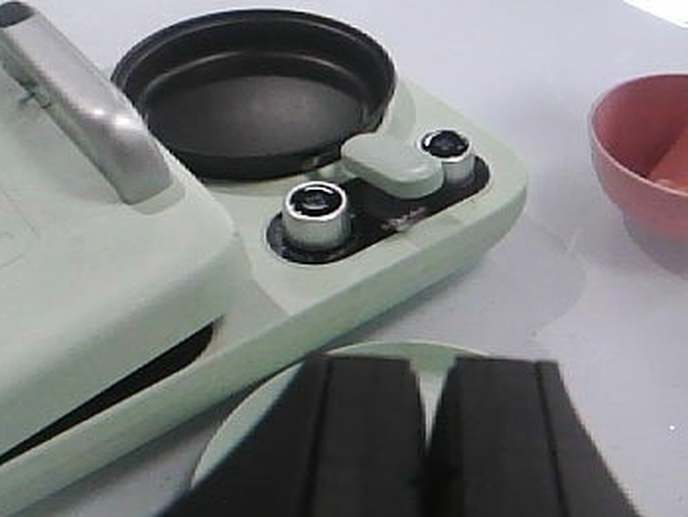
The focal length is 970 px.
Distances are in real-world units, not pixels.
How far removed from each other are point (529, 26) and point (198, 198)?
45.2cm

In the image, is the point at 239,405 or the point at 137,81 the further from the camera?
the point at 137,81

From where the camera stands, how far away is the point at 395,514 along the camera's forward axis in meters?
0.084

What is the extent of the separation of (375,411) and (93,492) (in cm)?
39.0

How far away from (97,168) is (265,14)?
0.792 feet

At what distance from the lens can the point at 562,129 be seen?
676 millimetres

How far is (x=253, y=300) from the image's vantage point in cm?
46.7

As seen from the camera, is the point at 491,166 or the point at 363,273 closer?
the point at 363,273

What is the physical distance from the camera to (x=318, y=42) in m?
0.630

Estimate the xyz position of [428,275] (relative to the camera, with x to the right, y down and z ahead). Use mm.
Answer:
(45, 9, 513)

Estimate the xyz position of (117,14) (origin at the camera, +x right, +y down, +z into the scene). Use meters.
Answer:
(-0.184, -0.200, 0.810)

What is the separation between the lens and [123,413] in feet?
1.389

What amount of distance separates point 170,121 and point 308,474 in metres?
0.523

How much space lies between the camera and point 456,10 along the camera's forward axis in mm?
815

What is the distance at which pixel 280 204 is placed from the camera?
0.521 meters

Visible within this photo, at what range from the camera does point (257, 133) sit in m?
0.580

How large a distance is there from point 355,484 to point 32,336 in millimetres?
326

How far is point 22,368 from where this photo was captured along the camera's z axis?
15.17 inches

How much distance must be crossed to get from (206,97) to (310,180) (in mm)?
117

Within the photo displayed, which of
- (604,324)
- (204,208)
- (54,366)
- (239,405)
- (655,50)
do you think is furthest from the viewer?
(655,50)

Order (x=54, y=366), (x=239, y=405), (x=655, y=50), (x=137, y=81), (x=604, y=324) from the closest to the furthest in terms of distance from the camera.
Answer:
(x=54, y=366)
(x=239, y=405)
(x=604, y=324)
(x=137, y=81)
(x=655, y=50)

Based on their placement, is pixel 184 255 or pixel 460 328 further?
pixel 460 328

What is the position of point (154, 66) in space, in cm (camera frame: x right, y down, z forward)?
(-11.7, -12.0, 61.6)
